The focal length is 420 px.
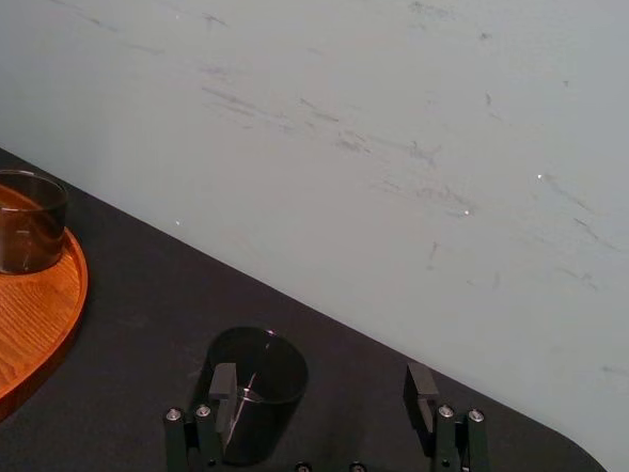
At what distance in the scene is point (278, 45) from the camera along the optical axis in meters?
0.389

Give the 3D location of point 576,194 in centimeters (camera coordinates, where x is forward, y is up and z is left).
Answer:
(35.8, 3.5, -22.1)

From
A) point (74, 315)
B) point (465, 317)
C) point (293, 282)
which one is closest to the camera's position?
point (74, 315)

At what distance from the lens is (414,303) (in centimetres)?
42.5

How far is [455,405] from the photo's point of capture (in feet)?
1.277

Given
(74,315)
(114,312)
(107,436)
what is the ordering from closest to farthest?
(107,436) < (74,315) < (114,312)

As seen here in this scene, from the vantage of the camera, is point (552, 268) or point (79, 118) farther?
point (79, 118)

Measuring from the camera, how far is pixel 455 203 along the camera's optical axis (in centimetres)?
38.7

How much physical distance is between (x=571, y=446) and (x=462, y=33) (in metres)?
0.393

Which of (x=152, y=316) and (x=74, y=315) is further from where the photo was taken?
(x=152, y=316)

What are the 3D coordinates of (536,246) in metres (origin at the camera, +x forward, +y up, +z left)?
(0.378, -0.009, -0.199)

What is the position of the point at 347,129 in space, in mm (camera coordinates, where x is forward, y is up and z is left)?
(395, 99, -31)

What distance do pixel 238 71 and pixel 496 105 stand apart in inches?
9.25

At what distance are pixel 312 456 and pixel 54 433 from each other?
0.161 metres

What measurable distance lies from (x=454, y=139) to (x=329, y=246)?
155 millimetres

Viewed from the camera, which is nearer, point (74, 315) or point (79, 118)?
point (74, 315)

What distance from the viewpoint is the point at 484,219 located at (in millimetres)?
384

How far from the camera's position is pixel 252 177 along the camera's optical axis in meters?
0.434

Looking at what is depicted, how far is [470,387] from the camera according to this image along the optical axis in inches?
17.05

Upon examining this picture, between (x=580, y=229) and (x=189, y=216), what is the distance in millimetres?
383

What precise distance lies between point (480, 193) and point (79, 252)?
0.354 meters

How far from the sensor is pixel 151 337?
0.325 meters

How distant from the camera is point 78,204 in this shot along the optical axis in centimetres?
46.0
